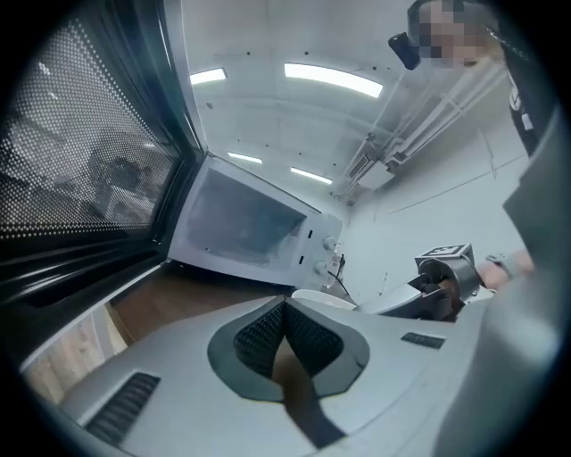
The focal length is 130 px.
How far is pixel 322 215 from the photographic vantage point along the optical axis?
0.385 m

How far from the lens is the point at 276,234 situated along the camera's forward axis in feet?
1.593

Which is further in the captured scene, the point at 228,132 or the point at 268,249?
the point at 228,132

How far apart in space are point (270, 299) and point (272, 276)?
0.253 metres

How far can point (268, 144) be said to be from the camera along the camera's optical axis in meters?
3.549

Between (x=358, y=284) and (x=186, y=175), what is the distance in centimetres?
324.2

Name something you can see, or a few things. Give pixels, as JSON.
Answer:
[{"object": "bowl", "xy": [321, 299]}]

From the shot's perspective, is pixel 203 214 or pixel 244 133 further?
pixel 244 133

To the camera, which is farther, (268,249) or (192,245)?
(268,249)

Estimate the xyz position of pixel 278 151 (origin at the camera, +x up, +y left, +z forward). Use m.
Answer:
(2.366, 0.209, 3.738)

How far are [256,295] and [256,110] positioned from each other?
362.8 cm

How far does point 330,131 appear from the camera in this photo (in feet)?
8.004

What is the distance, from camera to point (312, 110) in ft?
6.852

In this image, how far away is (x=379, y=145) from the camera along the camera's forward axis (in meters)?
2.121

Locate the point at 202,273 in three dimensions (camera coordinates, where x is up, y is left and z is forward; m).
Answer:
(-0.098, 0.186, 0.265)

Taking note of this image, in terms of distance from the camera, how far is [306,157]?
3.604 metres

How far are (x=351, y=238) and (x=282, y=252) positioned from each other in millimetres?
3876

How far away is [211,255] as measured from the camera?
0.891 ft
